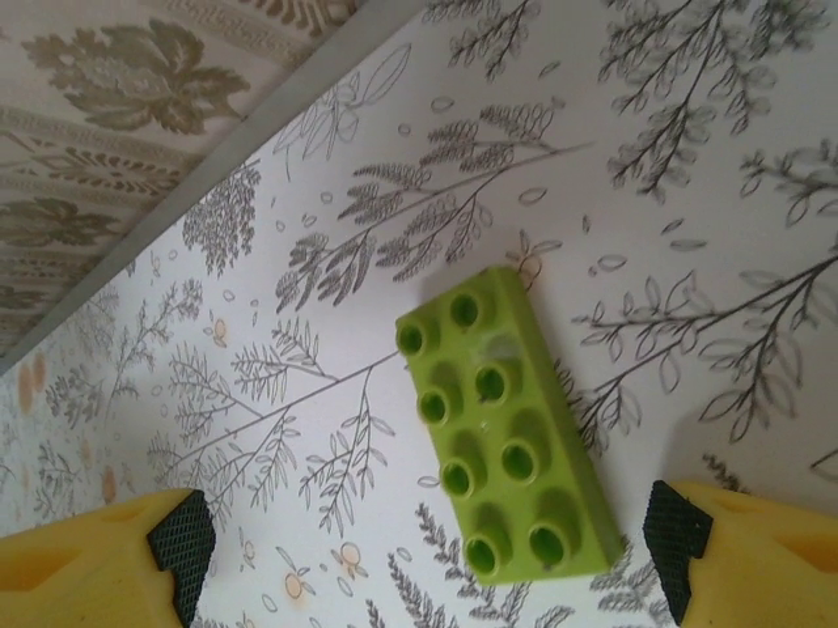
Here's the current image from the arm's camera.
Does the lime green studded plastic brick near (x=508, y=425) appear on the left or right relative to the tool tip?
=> Right.
